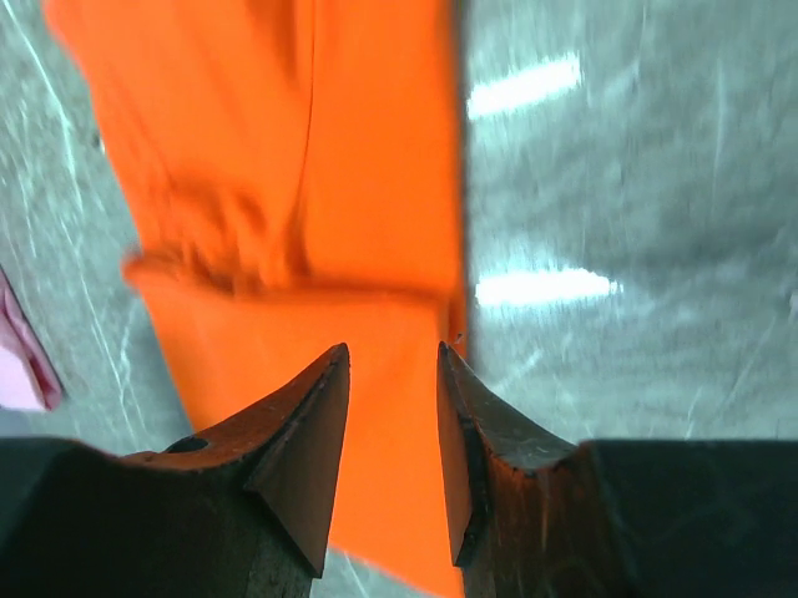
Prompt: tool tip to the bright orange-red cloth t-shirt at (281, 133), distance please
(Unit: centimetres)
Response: approximately 12.6cm

